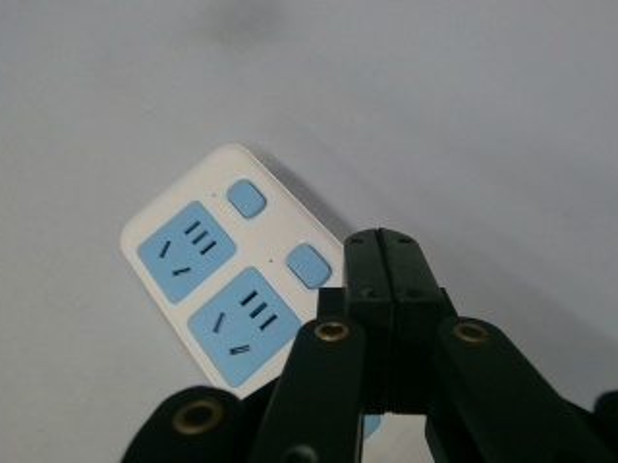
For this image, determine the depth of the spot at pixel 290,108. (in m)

0.229 metres

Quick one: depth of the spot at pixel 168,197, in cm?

19.0 centimetres

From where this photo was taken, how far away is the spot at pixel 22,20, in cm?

31.6 centimetres

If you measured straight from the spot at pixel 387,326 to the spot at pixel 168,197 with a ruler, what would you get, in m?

0.140 metres

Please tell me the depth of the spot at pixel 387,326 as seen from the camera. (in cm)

7.7 centimetres

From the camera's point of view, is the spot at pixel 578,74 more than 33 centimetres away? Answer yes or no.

no

